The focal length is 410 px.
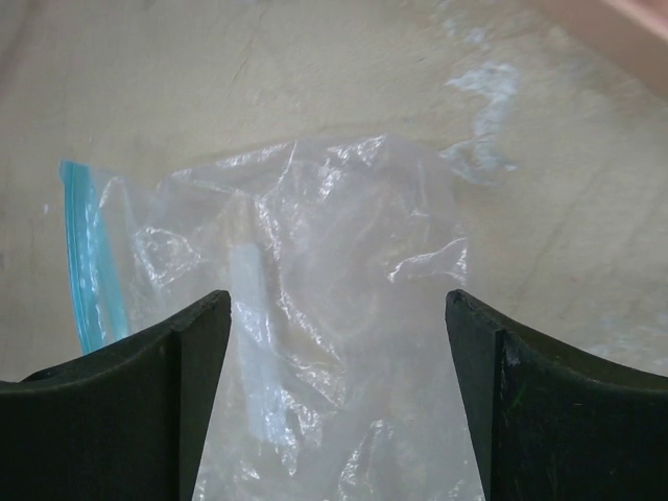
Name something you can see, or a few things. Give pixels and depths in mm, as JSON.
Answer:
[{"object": "bag", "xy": [334, 262], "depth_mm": 238}]

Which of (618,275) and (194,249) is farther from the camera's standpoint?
(194,249)

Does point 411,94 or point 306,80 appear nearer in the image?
point 411,94

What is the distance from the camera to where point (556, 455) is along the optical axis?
0.074m

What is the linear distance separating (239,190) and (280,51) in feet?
0.284

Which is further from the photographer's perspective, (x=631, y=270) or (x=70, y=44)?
(x=70, y=44)

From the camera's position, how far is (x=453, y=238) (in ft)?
0.690

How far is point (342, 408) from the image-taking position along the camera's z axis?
0.797 feet

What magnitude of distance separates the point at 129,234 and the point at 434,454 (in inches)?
10.05

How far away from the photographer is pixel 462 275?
210mm

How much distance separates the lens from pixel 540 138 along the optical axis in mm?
191

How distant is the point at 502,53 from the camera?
19.5 cm

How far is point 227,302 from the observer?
0.144 metres

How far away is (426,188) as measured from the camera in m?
0.214

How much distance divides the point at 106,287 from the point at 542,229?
0.306m

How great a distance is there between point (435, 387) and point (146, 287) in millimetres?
215

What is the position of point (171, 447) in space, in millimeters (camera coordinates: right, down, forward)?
(-40, 46, 97)

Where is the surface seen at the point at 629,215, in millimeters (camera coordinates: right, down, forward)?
(128, -18, 179)
